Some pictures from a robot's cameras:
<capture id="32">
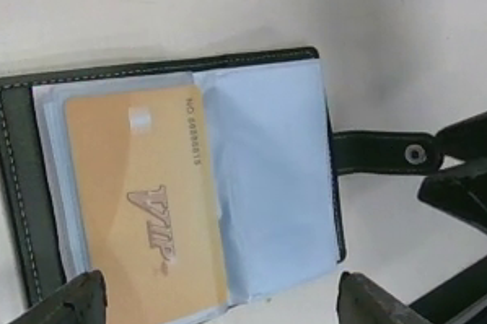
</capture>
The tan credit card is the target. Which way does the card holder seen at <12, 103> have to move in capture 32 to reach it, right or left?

Right.

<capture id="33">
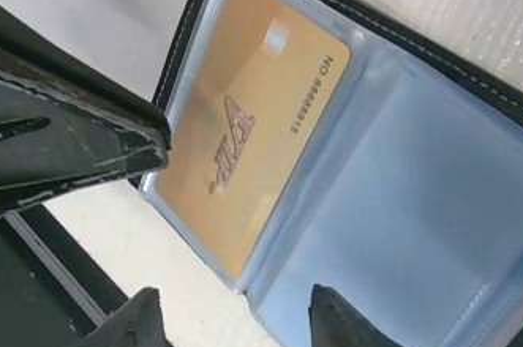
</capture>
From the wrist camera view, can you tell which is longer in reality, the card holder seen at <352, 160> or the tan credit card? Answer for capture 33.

The card holder.

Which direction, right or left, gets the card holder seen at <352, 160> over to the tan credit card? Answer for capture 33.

Left.

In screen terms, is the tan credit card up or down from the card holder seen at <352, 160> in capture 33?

Up.

